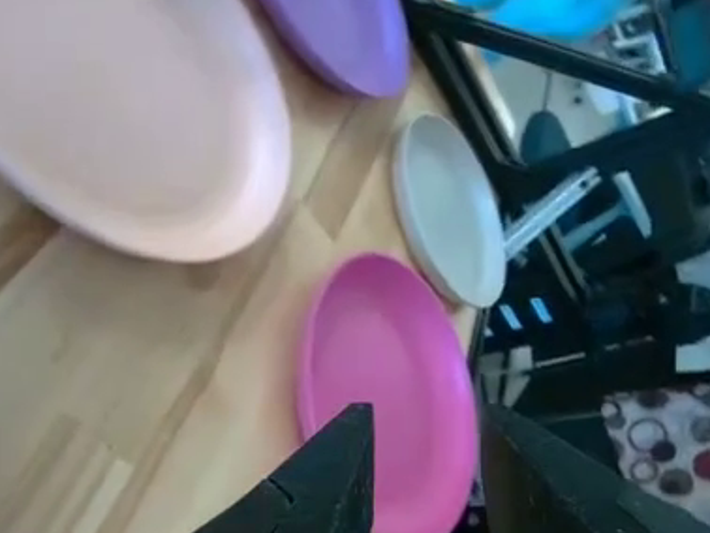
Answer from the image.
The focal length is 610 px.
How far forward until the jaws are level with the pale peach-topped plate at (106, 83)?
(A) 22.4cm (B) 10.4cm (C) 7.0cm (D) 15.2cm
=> A
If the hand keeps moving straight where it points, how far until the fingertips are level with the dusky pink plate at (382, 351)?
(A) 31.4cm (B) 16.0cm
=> A
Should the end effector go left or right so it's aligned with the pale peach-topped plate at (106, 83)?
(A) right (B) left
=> B
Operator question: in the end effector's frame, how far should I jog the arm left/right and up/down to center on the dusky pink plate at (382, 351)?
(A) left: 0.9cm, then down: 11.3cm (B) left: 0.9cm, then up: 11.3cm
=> A
